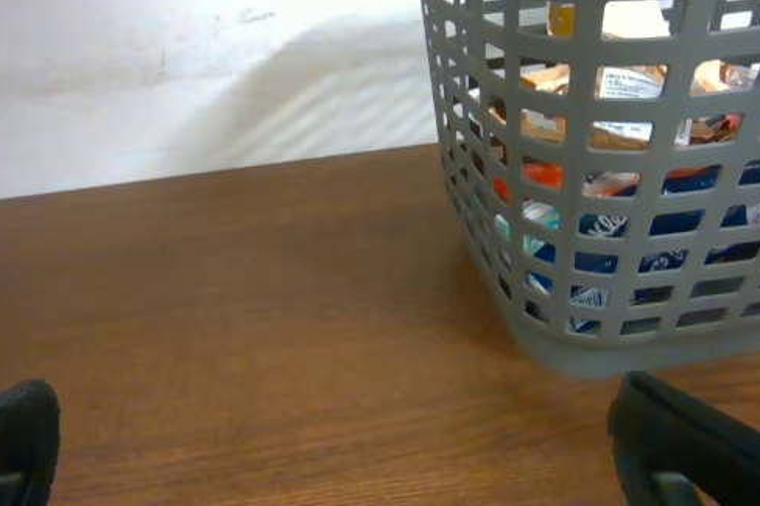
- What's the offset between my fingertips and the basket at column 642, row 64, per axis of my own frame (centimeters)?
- Right 10.1 cm, then up 4.6 cm, then forward 11.5 cm
